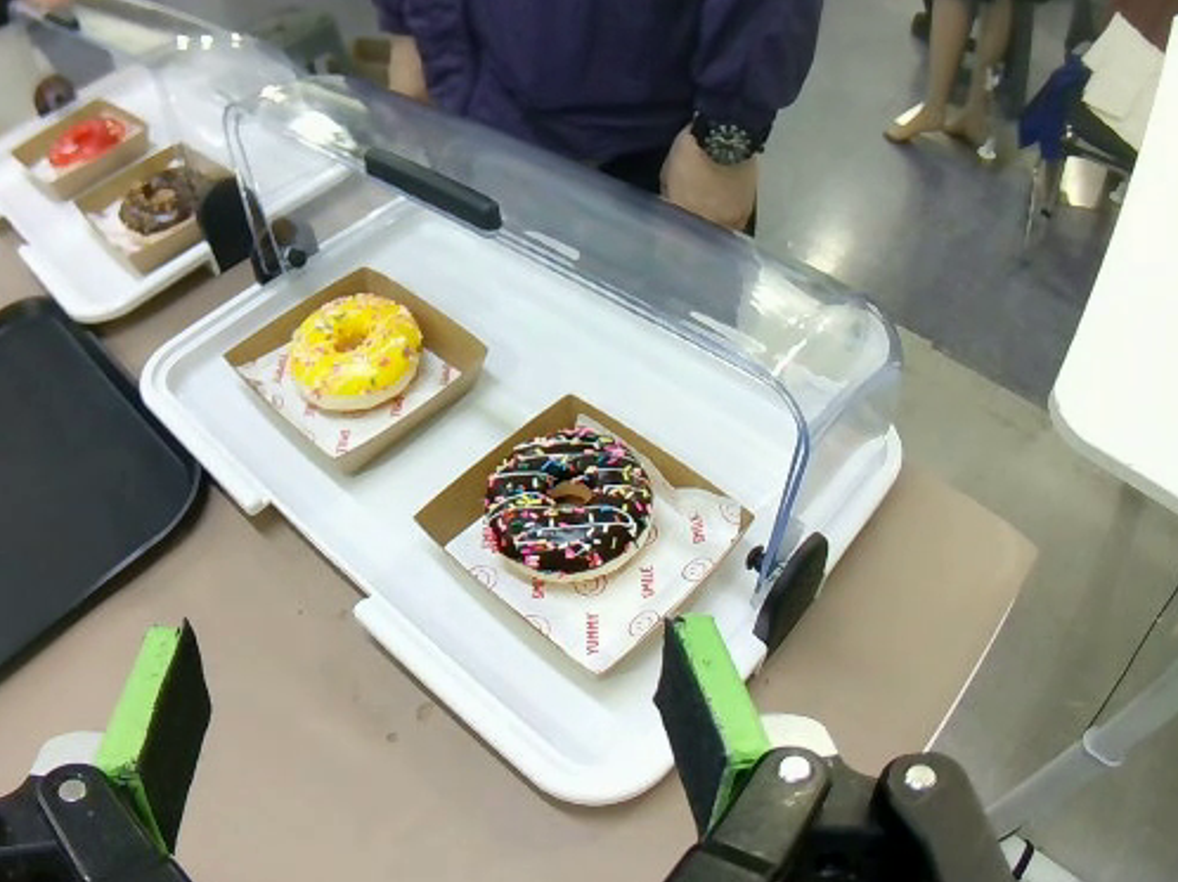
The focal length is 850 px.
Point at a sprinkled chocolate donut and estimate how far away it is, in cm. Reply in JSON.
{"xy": [571, 495], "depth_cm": 46.1}
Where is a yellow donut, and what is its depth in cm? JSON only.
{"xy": [356, 353], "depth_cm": 56.4}
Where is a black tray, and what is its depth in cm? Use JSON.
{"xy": [8, 476], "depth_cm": 56.6}
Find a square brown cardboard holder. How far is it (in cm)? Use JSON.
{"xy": [450, 341], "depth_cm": 58.2}
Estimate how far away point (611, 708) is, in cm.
41.0
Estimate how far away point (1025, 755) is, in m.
1.079
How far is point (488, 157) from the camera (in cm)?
43.3
